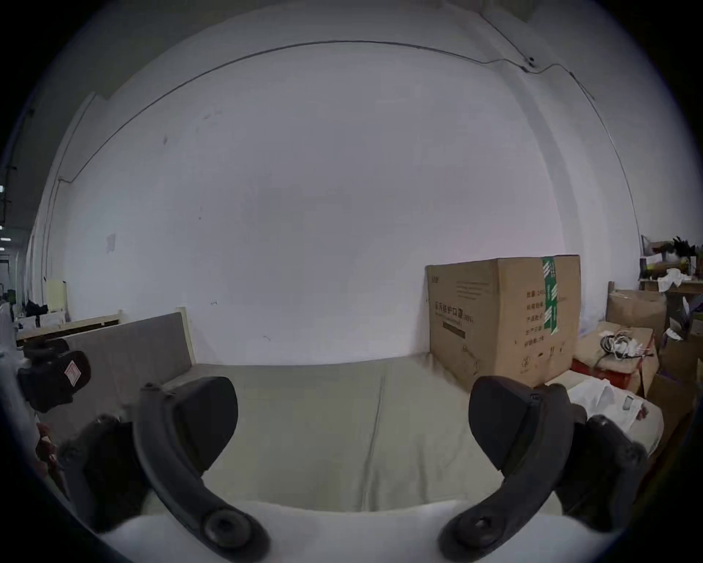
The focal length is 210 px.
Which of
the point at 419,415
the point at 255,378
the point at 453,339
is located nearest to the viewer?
the point at 419,415

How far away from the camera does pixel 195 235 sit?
1.055 m

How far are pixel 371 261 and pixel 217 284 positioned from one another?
35.90 inches

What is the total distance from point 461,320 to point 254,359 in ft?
3.653

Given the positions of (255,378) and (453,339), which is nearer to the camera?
(453,339)

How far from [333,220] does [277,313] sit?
1.941 feet

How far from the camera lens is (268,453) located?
0.418 meters

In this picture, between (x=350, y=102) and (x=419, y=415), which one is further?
(x=350, y=102)

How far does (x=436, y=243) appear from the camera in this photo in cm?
111.2

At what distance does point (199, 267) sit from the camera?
106.2 centimetres

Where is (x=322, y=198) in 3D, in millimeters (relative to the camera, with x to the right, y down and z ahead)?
(-158, -460, 1082)

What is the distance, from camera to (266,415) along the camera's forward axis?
0.606 metres

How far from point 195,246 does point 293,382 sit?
100.9 cm

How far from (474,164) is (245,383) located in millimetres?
1870

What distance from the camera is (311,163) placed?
1.073 m

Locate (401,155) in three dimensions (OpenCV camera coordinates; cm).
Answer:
(29.9, -76.1, 108.3)

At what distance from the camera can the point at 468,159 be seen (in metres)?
1.093

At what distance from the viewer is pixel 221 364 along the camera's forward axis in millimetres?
1070

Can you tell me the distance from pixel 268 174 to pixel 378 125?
2.477 ft

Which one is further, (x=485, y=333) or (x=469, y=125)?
(x=469, y=125)

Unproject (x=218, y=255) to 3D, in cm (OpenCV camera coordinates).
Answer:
(-78.6, -15.6, 106.6)

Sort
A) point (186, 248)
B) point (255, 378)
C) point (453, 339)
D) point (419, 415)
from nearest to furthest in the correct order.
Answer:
point (419, 415) < point (453, 339) < point (255, 378) < point (186, 248)

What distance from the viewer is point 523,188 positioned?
111.5 cm
